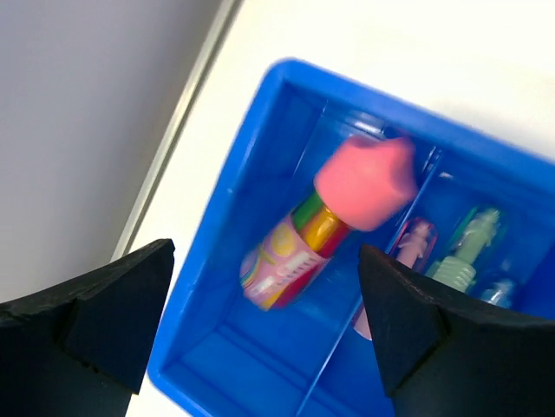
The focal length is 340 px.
<question>Find the distance between the surface at [424, 400] and the camera.
1: 42 millimetres 2: 22 millimetres 3: 11 millimetres 4: 82 millimetres</question>
<answer>4</answer>
<question>Estimate the camera's range to the surface at [336, 49].
1: 235 millimetres 2: 135 millimetres 3: 411 millimetres 4: 718 millimetres</question>
<answer>1</answer>
<question>distance the surface at [336, 49] and the surface at [533, 182]
1: 154 millimetres 2: 235 millimetres</question>
<answer>1</answer>
